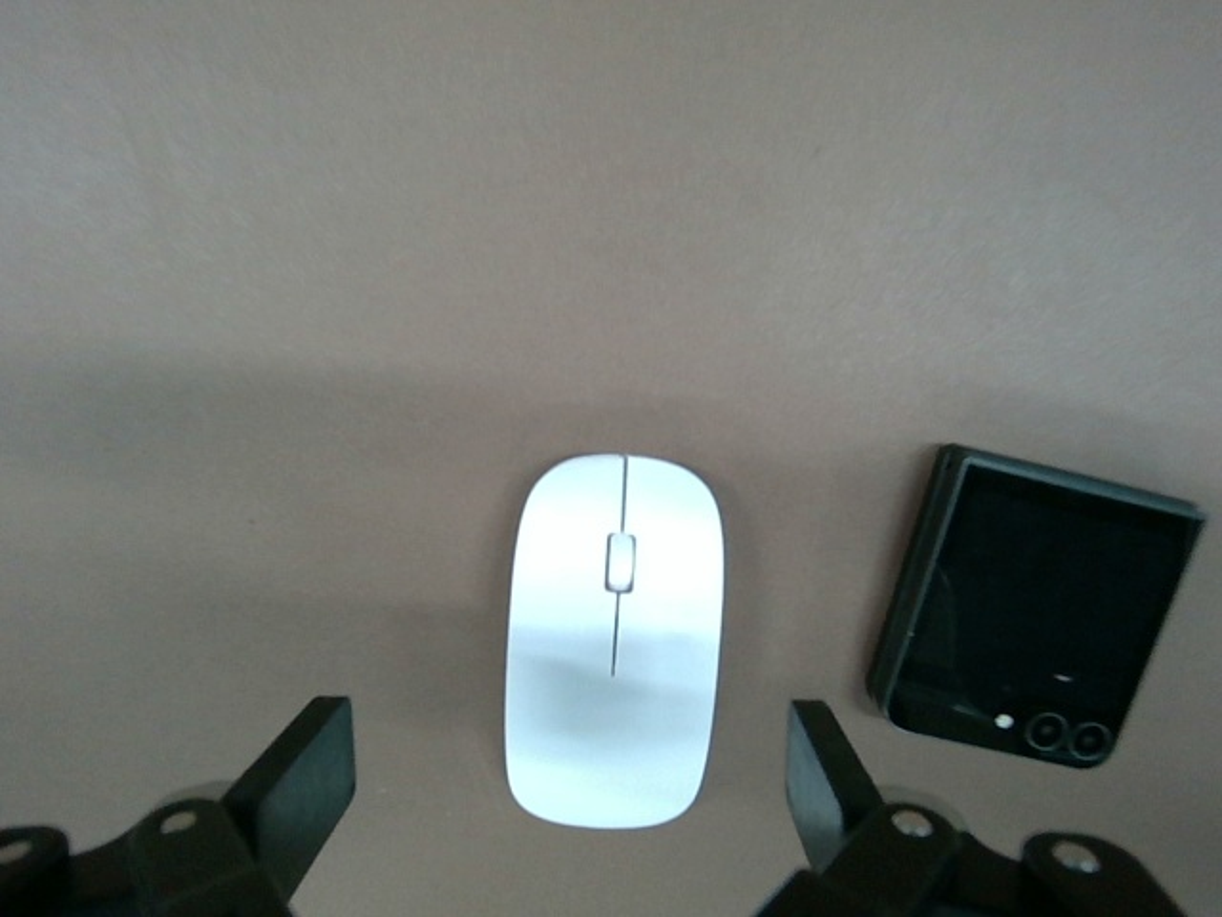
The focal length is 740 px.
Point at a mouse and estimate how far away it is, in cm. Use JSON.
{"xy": [617, 587], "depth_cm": 19.3}
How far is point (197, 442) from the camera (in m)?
0.207
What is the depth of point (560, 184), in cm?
19.8
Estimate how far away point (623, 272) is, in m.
0.202
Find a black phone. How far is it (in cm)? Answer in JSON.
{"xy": [1041, 572], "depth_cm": 20.4}
